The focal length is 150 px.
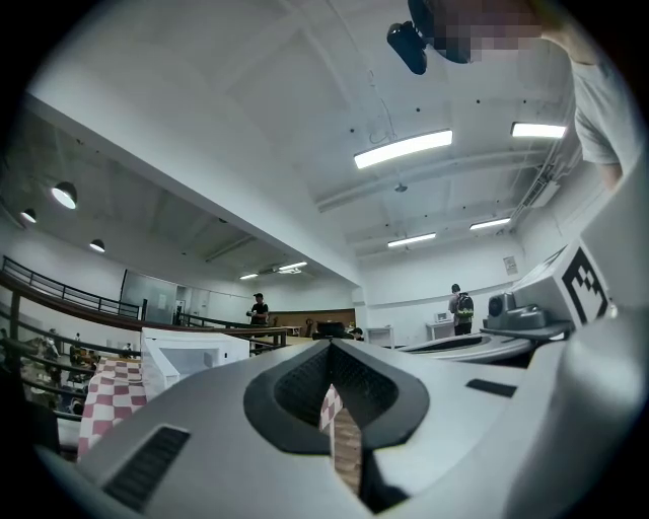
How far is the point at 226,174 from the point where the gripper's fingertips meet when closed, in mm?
2005

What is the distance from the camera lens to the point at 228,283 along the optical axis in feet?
19.754

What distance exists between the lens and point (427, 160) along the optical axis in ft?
7.185

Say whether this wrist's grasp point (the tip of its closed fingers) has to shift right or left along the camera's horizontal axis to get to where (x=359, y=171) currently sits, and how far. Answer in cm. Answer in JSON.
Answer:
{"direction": "right", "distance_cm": 61.7}

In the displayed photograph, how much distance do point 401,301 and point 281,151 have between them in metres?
4.928

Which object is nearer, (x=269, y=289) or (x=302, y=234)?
(x=302, y=234)

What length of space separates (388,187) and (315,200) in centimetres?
153.5

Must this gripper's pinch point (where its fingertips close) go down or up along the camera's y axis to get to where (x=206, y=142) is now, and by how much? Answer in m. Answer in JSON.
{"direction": "up", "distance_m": 1.389}

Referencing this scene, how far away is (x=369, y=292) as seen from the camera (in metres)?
4.983

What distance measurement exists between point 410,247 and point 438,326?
251.4 cm

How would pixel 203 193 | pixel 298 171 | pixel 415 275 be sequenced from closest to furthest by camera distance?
pixel 203 193 < pixel 298 171 < pixel 415 275

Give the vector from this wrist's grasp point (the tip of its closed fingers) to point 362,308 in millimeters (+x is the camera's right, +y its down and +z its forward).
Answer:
(1204, 1458, 4832)

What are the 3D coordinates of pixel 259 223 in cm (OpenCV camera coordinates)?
(-81.8, -49.0, 175.0)

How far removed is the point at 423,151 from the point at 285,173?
2.444 meters

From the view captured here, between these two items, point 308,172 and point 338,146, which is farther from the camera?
point 308,172

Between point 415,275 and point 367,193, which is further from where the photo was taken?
point 415,275

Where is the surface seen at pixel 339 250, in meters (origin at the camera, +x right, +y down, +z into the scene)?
(0.335, -0.328, 3.930)

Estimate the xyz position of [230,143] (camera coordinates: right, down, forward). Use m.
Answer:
(-1.198, -1.513, 1.446)

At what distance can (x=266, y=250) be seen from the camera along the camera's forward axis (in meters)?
5.169

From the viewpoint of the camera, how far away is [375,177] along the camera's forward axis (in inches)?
105.50

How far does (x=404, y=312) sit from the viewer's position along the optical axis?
437.5 cm

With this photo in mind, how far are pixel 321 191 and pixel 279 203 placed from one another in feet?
4.040

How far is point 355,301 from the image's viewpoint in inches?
199.16

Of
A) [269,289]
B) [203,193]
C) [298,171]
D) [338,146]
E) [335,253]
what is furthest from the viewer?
[269,289]

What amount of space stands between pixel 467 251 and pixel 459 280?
958 millimetres

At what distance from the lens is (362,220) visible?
3.843m

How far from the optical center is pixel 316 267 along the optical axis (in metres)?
3.114
